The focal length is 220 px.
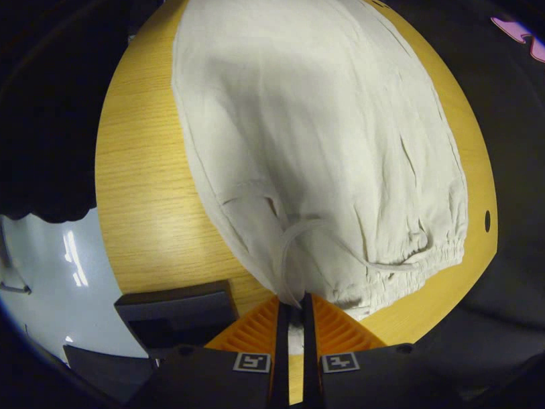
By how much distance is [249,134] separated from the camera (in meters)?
0.13

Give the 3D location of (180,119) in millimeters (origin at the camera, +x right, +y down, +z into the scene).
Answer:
(-57, -58, 115)

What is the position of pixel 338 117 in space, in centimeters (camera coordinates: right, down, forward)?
(4.9, -7.5, 14.7)

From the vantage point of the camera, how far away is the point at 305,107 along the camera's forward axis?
0.457 feet

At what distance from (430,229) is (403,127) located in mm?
123

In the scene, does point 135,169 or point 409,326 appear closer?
point 135,169

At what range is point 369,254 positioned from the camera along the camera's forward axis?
151mm

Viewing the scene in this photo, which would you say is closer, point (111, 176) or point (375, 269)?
point (111, 176)

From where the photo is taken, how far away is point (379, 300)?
0.514 ft

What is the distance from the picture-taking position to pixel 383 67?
0.558ft

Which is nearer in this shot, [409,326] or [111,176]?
[111,176]

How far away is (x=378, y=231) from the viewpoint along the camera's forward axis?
156 mm

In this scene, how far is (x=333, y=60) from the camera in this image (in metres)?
0.15

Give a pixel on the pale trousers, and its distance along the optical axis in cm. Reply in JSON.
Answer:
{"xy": [312, 137], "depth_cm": 14.1}

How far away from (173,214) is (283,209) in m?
0.07

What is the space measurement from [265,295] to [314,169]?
0.334ft

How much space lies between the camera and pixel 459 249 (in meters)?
0.20

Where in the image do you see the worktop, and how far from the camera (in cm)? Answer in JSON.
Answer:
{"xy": [143, 178], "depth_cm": 11.2}

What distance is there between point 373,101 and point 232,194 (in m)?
0.16
